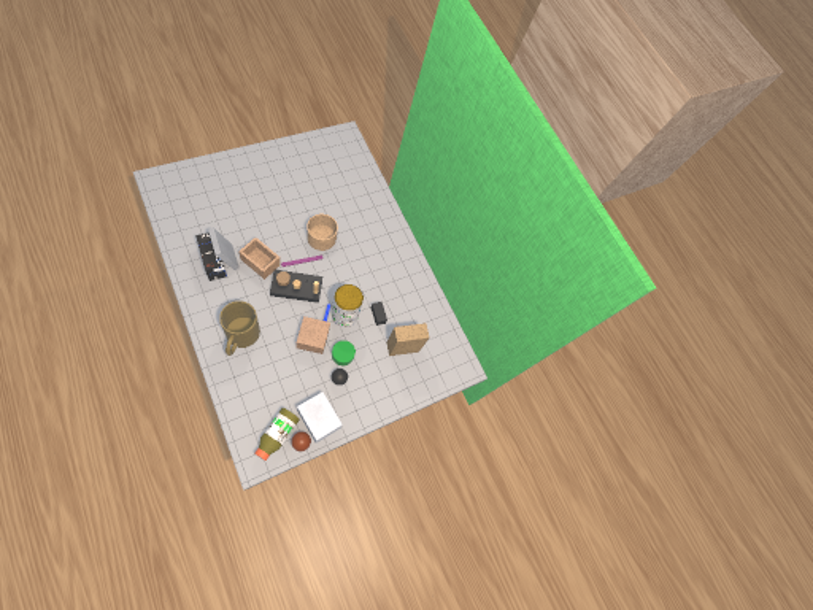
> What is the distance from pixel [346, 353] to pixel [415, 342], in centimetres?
Approx. 16.5 centimetres
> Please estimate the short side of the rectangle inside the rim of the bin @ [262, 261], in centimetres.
Approx. 4.4 centimetres
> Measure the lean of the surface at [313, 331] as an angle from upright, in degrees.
Approx. 90 deg
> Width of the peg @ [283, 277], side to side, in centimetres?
Approx. 3.2 centimetres
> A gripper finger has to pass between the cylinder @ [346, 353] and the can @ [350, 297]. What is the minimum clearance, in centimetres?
Approx. 4.2 centimetres
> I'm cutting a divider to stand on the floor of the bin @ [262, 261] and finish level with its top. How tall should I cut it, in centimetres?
Approx. 3.8 centimetres
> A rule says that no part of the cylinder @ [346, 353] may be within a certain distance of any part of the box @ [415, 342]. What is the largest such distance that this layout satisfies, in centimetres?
Approx. 8.4 centimetres
